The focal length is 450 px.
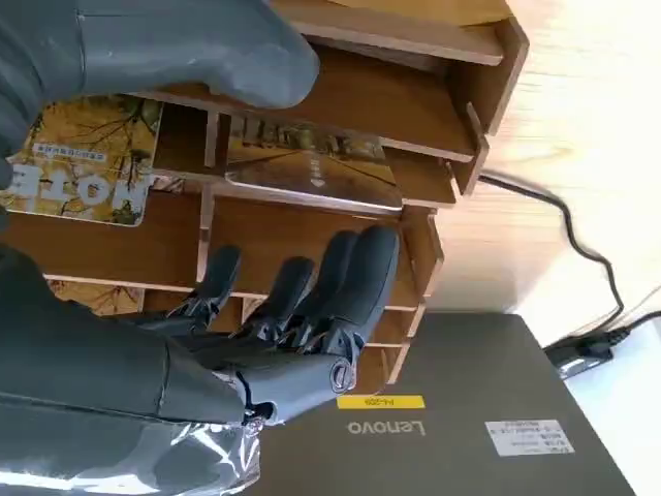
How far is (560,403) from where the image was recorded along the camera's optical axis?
392 millimetres

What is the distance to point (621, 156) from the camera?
294mm

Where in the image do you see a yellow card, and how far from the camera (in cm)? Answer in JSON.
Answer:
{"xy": [81, 155], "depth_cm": 14.8}

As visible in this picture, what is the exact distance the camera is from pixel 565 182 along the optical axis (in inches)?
12.31

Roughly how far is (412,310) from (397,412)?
0.616ft

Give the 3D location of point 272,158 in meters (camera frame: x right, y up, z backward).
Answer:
(-0.018, 0.028, -0.139)

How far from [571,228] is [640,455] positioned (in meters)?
0.345

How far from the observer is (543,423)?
374mm

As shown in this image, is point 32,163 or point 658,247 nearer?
point 32,163

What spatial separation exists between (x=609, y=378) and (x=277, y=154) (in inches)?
22.91

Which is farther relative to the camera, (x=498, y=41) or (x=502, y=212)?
(x=502, y=212)

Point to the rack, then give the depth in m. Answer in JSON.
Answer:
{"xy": [357, 104], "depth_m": 0.171}

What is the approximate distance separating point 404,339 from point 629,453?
48.6 cm

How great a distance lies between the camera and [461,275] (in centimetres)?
41.4

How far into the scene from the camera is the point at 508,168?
0.296 m

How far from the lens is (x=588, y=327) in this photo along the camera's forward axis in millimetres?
539

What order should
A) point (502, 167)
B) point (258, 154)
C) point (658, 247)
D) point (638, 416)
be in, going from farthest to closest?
1. point (638, 416)
2. point (658, 247)
3. point (502, 167)
4. point (258, 154)

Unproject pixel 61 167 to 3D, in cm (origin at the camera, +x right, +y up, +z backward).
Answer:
(-9.0, 2.7, -14.6)

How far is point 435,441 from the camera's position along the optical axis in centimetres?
34.8
